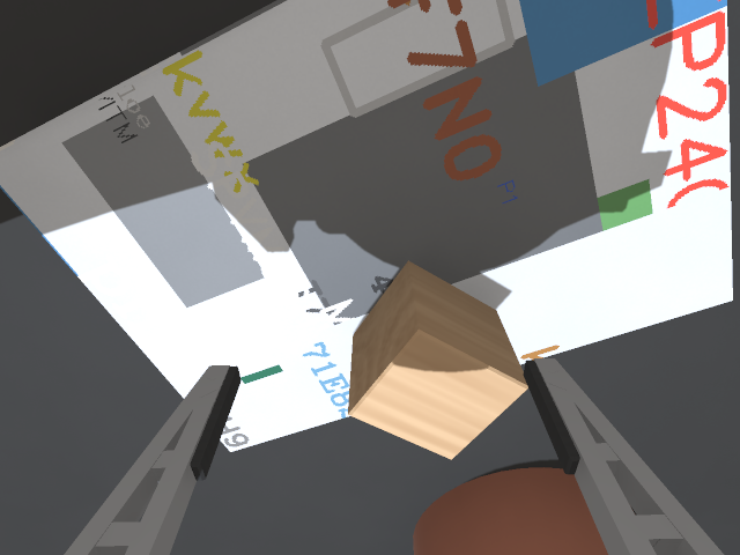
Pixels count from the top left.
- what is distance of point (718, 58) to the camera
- 3.9 in.
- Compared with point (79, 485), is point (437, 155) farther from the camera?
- No.
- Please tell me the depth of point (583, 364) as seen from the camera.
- 6.9 in.
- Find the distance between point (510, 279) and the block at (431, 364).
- 1.7 in.
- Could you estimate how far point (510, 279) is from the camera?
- 5.0 in.
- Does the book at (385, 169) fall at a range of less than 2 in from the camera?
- No.
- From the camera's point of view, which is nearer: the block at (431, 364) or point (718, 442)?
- The block at (431, 364).
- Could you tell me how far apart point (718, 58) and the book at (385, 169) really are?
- 3.1 in.
